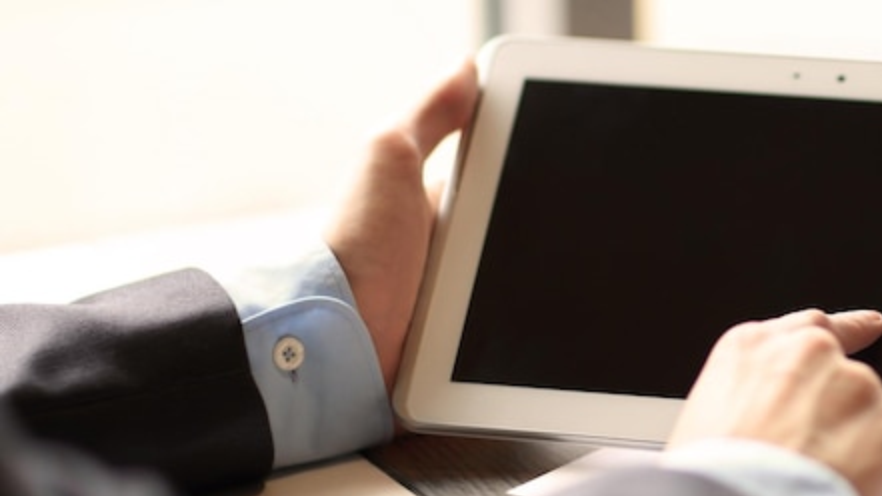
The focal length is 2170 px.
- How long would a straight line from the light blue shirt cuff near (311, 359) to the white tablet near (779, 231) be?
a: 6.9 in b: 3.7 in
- a
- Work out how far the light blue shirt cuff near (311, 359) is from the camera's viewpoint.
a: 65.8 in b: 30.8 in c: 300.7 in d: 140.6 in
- b
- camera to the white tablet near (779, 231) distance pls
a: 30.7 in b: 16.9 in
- a
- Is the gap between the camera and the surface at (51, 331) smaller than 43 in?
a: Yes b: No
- a
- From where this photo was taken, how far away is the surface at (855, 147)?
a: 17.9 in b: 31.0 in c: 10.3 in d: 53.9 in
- b
